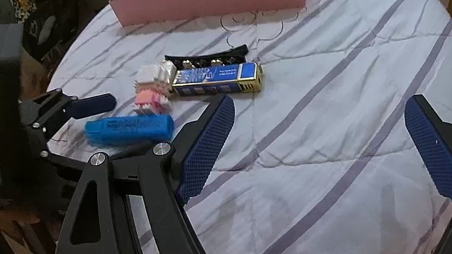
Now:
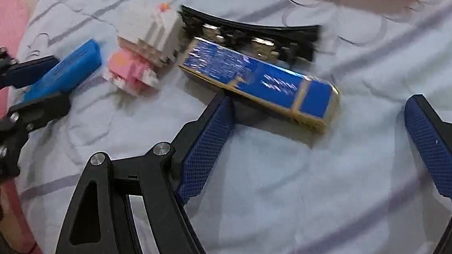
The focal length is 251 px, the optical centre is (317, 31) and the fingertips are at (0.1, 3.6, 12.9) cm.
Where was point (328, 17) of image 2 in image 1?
[251, 32]
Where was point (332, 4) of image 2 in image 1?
[253, 25]
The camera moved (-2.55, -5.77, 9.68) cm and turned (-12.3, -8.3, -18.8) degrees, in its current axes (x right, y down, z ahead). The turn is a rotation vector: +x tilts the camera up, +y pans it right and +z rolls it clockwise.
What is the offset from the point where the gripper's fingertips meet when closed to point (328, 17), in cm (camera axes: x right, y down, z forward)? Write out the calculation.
In image 1: (251, 32)
Lens distortion: small
Without the rotation = (251, 32) rotated by (12.3, 8.3, 18.8) degrees = (299, -37)
Shift in y = -37 - 17 = -54 px
Pixels from centre = -37 - 31 = -68 px
Depth = (focal length * move down - pixels from centre * move ahead) / shift = (251 * (-5.77) - (-68) * 9.68) / (-54) = (-1448.27 - (-658.24)) / (-54) = -790.03 / (-54) = 14.6 cm
Right of the camera = (x - centre x) * depth / focal length = (328 - 317) * 14.6 / 251 = 0.6 cm
Down from the camera = (y - centre y) * depth / focal length = (17 - 31) * 14.6 / 251 = -0.8 cm
Offset = (right, down, depth) - fingertips = (0.6, -0.8, 14.6) - (0.1, 3.6, 12.9) = (0.5, -4.4, 1.7) cm
Between the fingers? no
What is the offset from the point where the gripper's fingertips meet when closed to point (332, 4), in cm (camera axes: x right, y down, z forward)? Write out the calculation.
In image 1: (253, 25)
Lens distortion: small
Without the rotation = (253, 25) rotated by (12.3, 8.3, 18.8) degrees = (303, -43)
Shift in y = -43 - 4 = -47 px
Pixels from centre = -43 - 31 = -74 px
Depth = (focal length * move down - pixels from centre * move ahead) / shift = (251 * (-5.77) - (-74) * 9.68) / (-47) = (-1448.27 - (-716.32)) / (-47) = -731.95 / (-47) = 15.6 cm
Right of the camera = (x - centre x) * depth / focal length = (332 - 317) * 15.6 / 251 = 0.9 cm
Down from the camera = (y - centre y) * depth / focal length = (4 - 31) * 15.6 / 251 = -1.7 cm
Offset = (right, down, depth) - fingertips = (0.9, -1.7, 15.6) - (0.1, 3.6, 12.9) = (0.8, -5.3, 2.7) cm
Between the fingers? no
